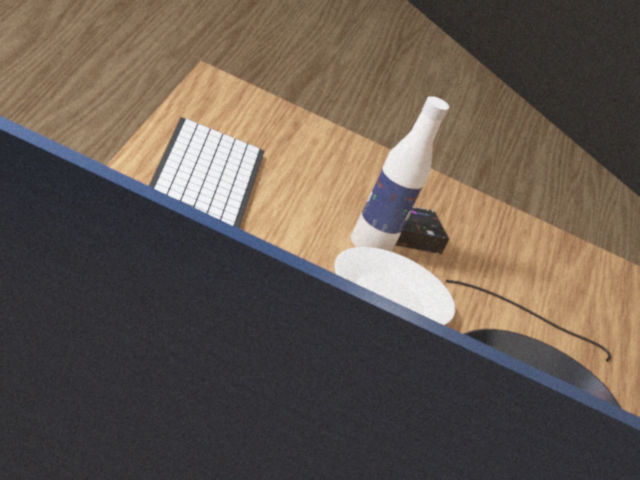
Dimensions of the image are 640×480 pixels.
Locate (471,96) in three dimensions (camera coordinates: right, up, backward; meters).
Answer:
(0.465, 0.441, -4.748)

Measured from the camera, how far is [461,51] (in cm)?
503.5

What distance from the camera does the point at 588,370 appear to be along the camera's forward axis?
1.973m

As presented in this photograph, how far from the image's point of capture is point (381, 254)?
2076mm

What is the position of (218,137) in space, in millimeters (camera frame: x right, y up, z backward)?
(-143, 145, -2183)

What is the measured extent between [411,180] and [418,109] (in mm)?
2492

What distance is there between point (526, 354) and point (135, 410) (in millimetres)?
734

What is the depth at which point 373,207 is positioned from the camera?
207.7 centimetres

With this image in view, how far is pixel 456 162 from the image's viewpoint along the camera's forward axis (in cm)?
430.6

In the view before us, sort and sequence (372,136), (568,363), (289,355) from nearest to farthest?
(289,355) < (568,363) < (372,136)

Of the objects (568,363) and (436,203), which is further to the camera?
(436,203)

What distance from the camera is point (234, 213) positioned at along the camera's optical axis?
2022 mm

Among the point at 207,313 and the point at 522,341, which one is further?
the point at 522,341

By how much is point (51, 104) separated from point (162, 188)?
177.6 cm

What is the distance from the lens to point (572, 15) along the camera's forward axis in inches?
186.20

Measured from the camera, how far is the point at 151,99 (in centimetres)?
392.5

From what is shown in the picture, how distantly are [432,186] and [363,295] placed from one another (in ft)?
3.517
